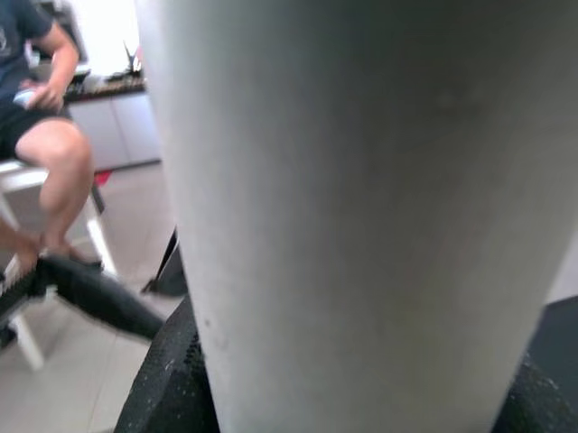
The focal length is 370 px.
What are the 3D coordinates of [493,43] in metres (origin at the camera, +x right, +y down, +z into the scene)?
(0.020, -0.017, 0.035)

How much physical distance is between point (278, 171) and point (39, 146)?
118.1 centimetres

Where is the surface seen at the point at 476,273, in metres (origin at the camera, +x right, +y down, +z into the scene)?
(0.024, 0.007, 0.046)

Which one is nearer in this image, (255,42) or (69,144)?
(255,42)

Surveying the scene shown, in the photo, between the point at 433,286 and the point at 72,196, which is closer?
the point at 433,286

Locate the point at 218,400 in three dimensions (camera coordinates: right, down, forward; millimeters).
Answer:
(-12, 31, 63)

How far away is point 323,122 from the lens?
0.129 feet

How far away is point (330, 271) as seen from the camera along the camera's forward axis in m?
0.046

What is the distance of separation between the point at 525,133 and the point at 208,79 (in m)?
0.035

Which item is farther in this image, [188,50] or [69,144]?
[69,144]

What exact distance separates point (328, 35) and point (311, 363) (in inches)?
1.69

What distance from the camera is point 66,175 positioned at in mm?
1014

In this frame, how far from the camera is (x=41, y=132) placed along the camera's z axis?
101.3cm

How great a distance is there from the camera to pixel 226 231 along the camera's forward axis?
0.049 m

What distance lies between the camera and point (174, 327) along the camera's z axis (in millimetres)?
68

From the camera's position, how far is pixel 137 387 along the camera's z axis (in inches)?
2.40

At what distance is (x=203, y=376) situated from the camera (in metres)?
0.063

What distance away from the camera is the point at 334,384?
0.055 m

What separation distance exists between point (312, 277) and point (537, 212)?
0.092ft

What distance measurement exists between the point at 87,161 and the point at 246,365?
114.3cm
